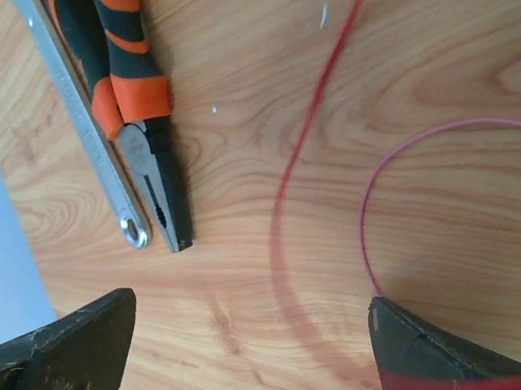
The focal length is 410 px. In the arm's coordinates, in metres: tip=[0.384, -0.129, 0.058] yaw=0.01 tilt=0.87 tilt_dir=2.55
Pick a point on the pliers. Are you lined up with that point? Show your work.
Pliers: at (109, 38)
Spot straight below the gripper: (309, 271)
Error right in the image ≈ -0.101 m
Error up in the image ≈ 0.089 m
Image right, in the arm's axes = (cos(yaw), sin(yaw)) = (cos(0.01), sin(0.01)) = (1.000, 0.010)
Image up, in the arm's axes = (-sin(yaw), cos(yaw)) = (-0.010, 1.000)
Move = error right · image right + error up · image up = -0.101 · (1.000, 0.010) + 0.089 · (-0.010, 1.000) = (-0.102, 0.088) m
New position = tip + move = (0.384, -0.129) + (-0.102, 0.088) = (0.282, -0.041) m
Distance to move = √((-0.102)² + 0.088²) = 0.135 m
Lined up (within 0.02 m)? 0.135 ≥ 0.02, so no
